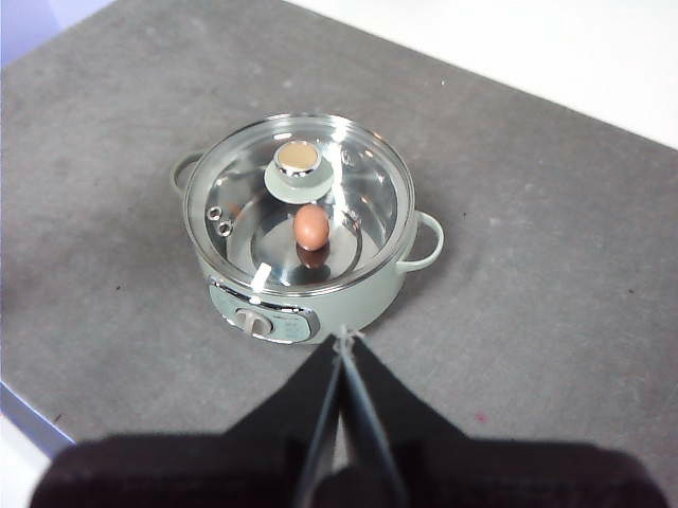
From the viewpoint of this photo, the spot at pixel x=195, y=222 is 0.485 meters away.
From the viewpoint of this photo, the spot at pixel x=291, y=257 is 0.585 meters away.
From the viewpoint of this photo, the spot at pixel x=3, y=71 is 0.795 meters away.
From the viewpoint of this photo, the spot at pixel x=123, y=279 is 0.592 meters away.
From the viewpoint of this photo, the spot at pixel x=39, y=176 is 0.676 meters away.
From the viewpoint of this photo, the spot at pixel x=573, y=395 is 0.522 meters away.
